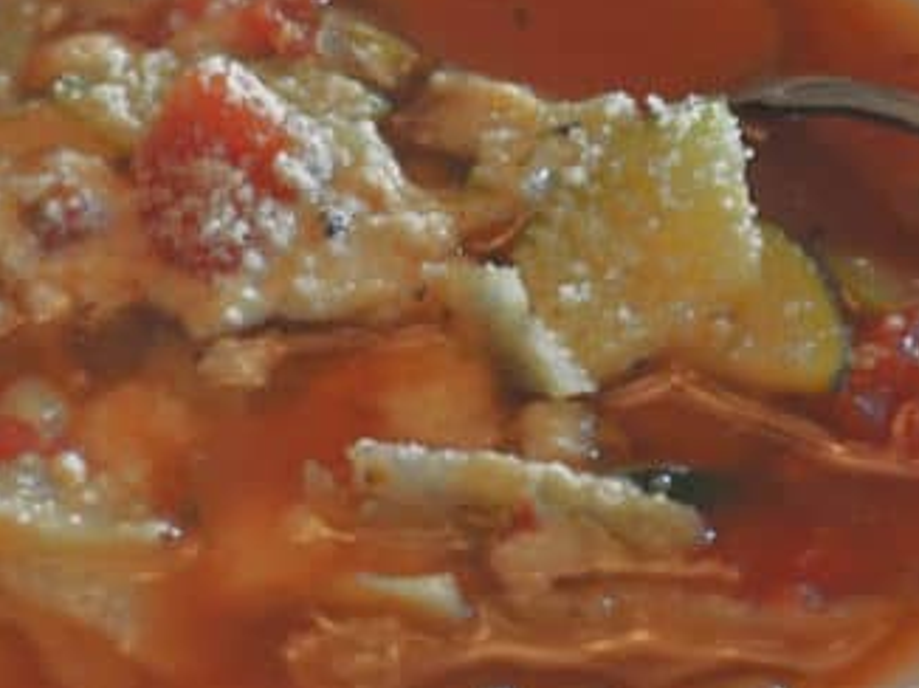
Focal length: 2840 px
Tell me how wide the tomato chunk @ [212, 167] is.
Roughly 17mm

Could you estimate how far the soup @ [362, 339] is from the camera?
Roughly 318mm

